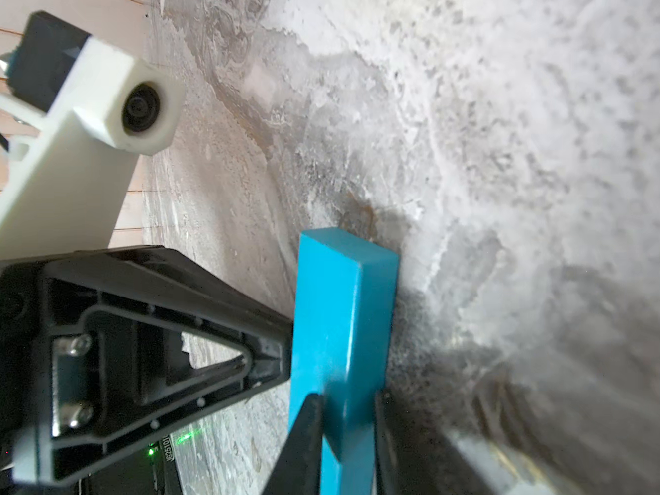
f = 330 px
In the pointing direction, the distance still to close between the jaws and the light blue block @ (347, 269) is 6 mm.
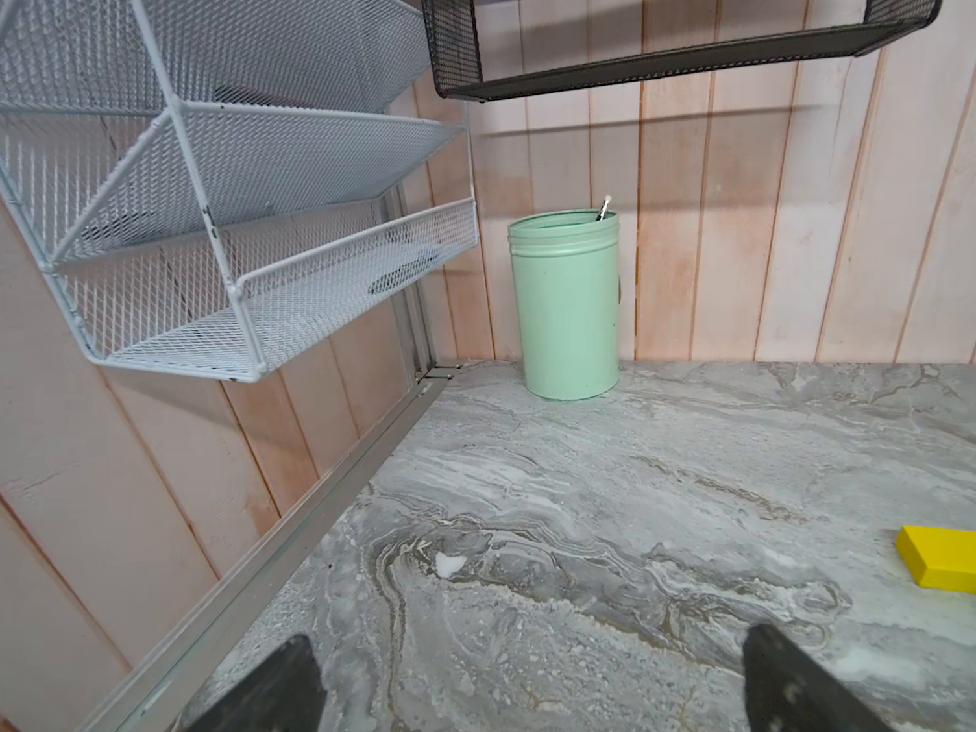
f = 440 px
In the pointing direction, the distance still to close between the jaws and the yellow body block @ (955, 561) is 109 mm.
